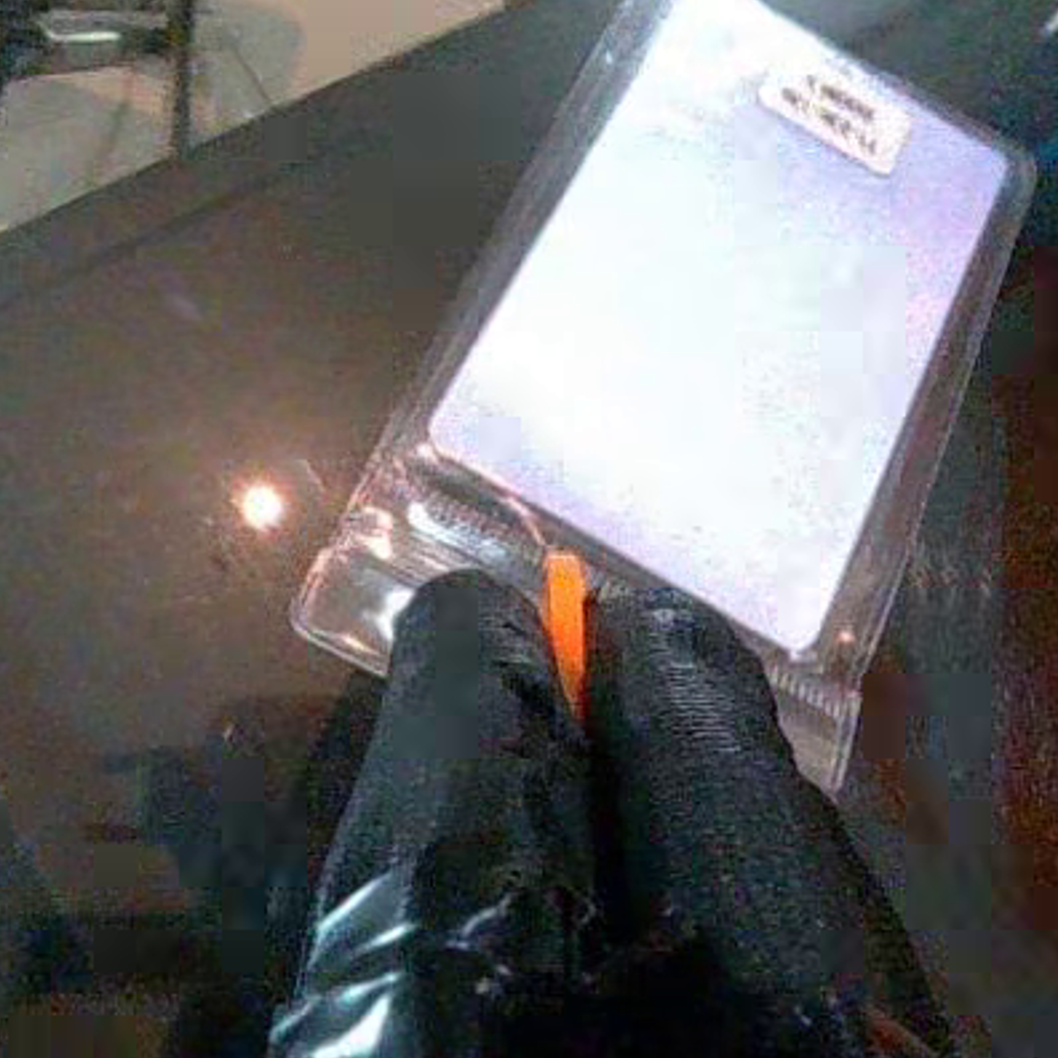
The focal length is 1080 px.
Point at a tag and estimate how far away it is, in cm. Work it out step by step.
Position in the image: (818, 97)
Edges: (780, 69), (902, 146)
Size in the image = √((902 − 780)² + (146 − 69)²) = 144 px
Physical size ≈ 2.2 cm
Distance = focal length × physical size / size in the image = 1080 × 2.2 / 144 = 16.5 cm
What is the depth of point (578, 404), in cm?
12.7
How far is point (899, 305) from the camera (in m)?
0.151
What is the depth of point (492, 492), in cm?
12.2
